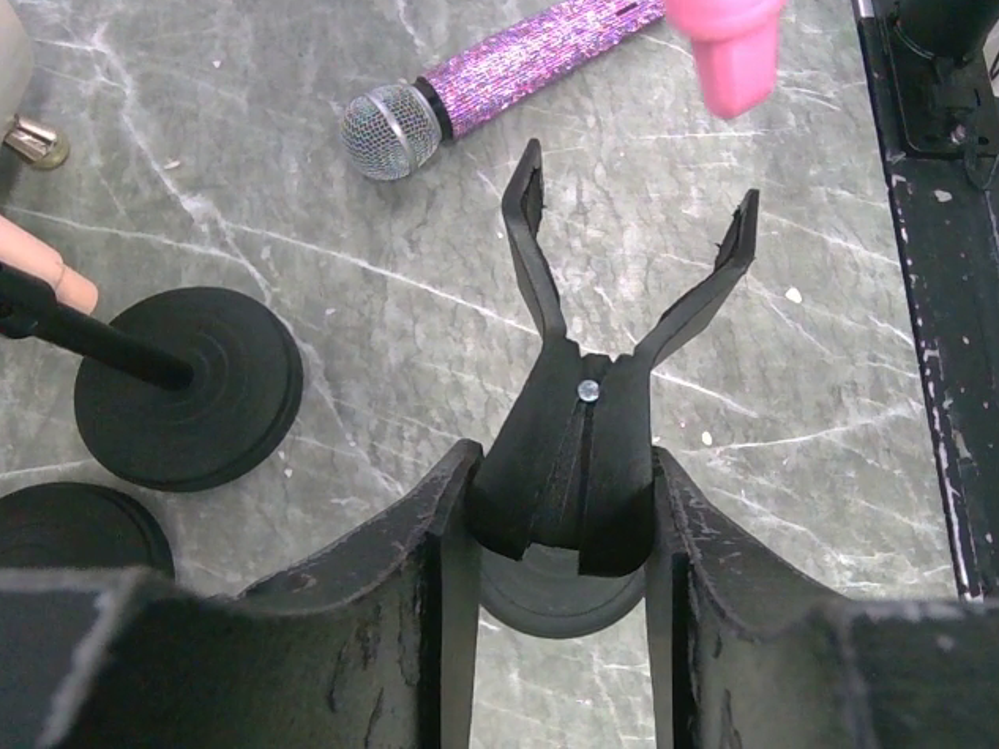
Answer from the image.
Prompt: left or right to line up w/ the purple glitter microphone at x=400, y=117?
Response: left

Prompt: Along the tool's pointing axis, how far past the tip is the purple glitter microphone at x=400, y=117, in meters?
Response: 0.267m

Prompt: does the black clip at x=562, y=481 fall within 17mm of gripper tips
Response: no

